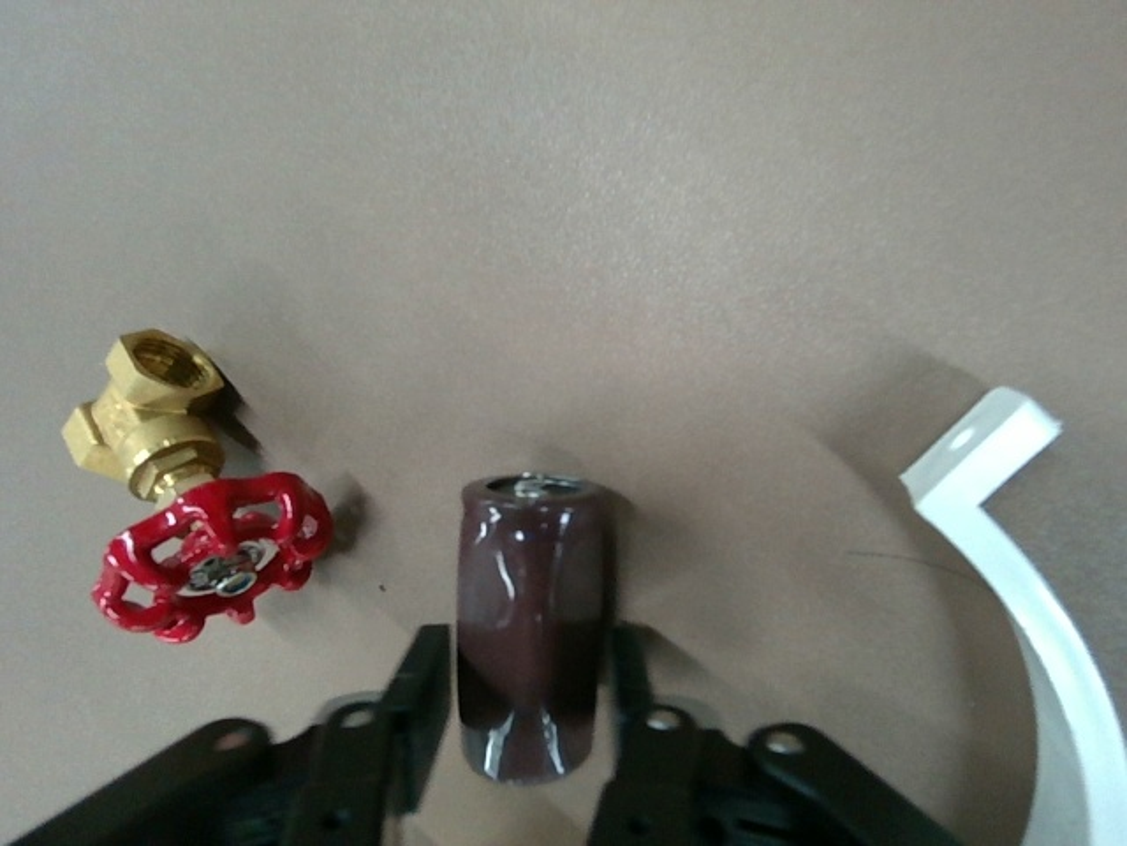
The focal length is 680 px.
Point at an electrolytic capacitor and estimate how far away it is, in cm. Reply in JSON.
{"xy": [534, 619], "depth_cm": 13.7}
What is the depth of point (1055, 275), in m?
0.129
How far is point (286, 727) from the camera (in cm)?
19.5
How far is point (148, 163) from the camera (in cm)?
18.7
